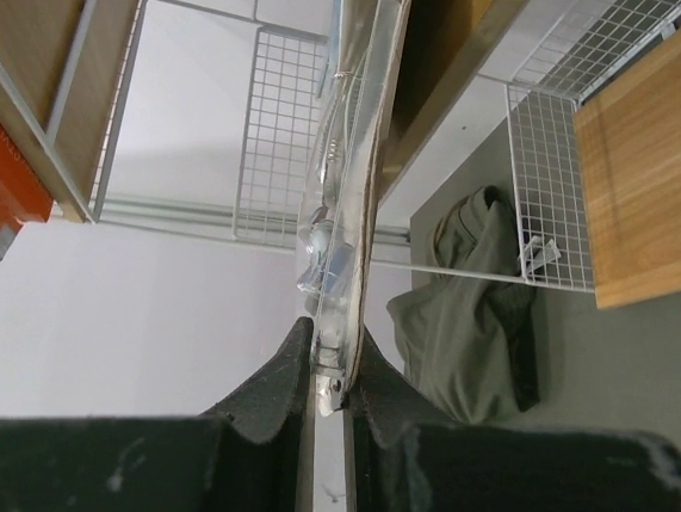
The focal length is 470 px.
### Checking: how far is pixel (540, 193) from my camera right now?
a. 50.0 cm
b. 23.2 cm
a

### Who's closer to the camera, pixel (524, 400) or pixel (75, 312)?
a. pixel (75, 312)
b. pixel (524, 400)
b

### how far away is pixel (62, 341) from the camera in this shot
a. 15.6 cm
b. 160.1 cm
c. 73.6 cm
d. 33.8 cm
c

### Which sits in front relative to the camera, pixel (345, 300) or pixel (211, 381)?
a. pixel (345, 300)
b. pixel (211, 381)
a

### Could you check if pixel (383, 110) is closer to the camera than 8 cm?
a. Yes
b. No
b

